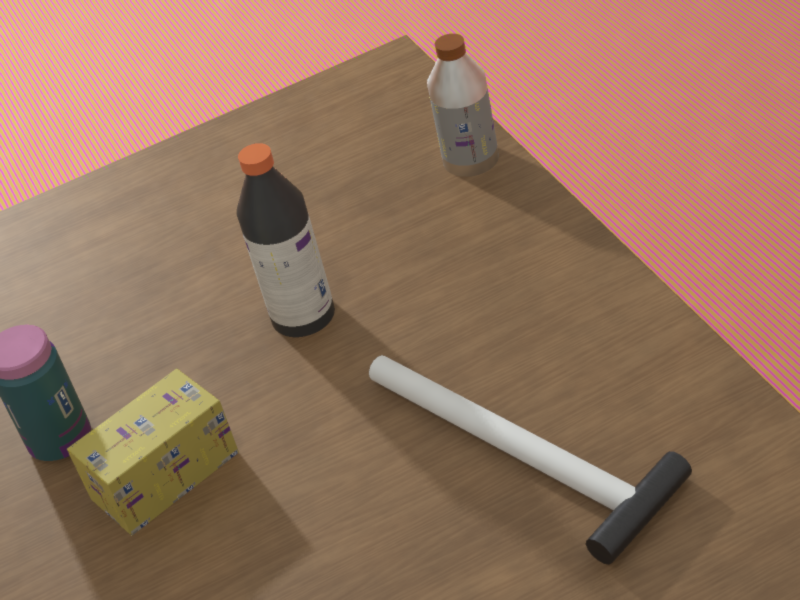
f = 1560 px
**Depth check: is the bottle at column 461, row 110 in front of the box at column 154, row 450 from the camera's point of view? Write 1 for yes and 0 for no.**
0

**Tell me how far it is between the hammer at column 549, row 459 and the box at column 154, row 450.**
Estimated: 34 centimeters.

**Quick one: the hammer at column 549, row 459 or the spot at column 402, row 124, which is farther out from the camera?**
I'd go with the spot at column 402, row 124.

**Give me the depth of the spot at column 633, row 485.**
About 130 centimeters.

**What's the distance from my viewpoint to the spot at column 285, row 242?**
I'd say 143 centimeters.

**depth of the spot at column 46, row 371**
That's 138 centimeters.

